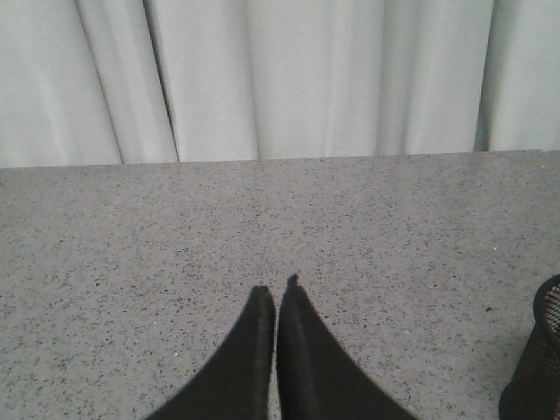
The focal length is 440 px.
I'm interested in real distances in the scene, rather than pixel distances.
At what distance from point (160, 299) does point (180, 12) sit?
29.8 cm

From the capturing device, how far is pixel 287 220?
1.549ft

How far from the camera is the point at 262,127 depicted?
0.585 metres

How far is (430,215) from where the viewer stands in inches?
18.81

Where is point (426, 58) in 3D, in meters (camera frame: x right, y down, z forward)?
(0.173, -0.180, 0.522)

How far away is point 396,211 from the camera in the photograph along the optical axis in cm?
48.4

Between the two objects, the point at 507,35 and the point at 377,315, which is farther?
the point at 507,35

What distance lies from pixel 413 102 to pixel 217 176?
0.265m

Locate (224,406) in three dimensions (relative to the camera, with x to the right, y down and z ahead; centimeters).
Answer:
(-0.8, 2.8, 6.5)

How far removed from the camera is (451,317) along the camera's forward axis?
363mm

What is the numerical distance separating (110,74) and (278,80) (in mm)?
198

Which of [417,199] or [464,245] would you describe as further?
[417,199]

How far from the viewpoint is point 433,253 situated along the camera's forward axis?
1.403 ft

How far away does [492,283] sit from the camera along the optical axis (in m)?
0.395

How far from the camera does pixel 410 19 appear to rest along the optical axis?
1.674 ft

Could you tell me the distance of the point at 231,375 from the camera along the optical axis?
7.4 cm

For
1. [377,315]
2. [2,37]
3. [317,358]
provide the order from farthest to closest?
[2,37] → [377,315] → [317,358]

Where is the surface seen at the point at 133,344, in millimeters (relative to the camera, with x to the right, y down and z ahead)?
(-112, 102, 344)

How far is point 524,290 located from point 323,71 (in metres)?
0.316

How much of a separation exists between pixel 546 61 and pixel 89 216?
561 millimetres

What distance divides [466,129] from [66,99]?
0.502 metres

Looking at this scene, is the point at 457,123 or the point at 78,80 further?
the point at 457,123

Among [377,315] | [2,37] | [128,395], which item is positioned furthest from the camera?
[2,37]
